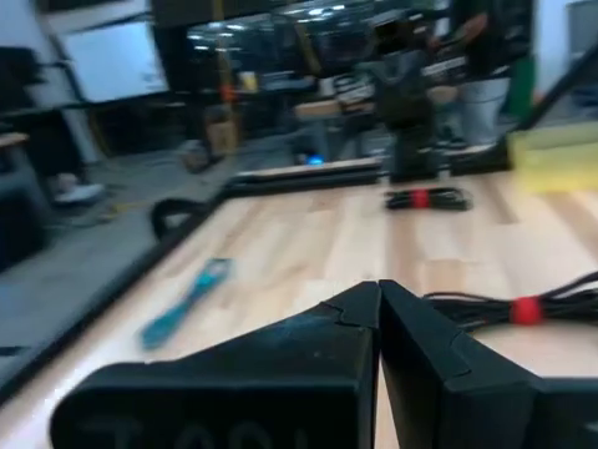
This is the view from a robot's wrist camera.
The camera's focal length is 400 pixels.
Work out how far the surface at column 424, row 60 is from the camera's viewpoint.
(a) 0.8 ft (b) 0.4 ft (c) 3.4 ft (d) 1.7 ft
d
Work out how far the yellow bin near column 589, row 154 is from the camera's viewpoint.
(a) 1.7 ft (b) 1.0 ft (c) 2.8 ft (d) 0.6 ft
a
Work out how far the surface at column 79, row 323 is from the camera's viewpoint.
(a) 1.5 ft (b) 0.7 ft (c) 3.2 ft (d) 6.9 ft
a
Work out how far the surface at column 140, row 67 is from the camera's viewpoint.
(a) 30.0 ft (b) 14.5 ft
b
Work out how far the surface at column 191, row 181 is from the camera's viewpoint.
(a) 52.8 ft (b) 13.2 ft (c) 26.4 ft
b
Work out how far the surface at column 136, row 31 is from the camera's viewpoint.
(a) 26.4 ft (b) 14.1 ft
b
